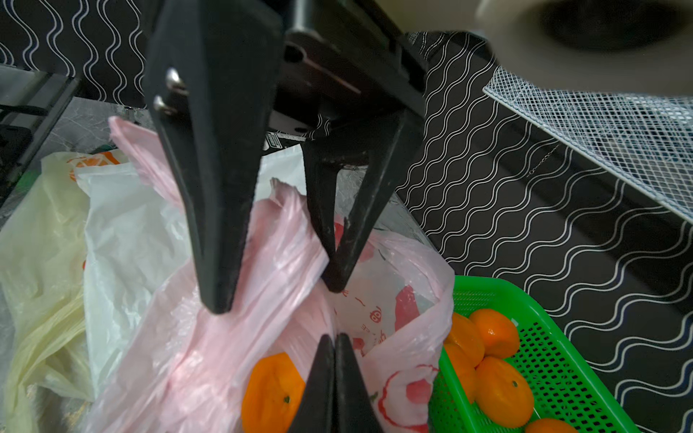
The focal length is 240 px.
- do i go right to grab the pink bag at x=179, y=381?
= no
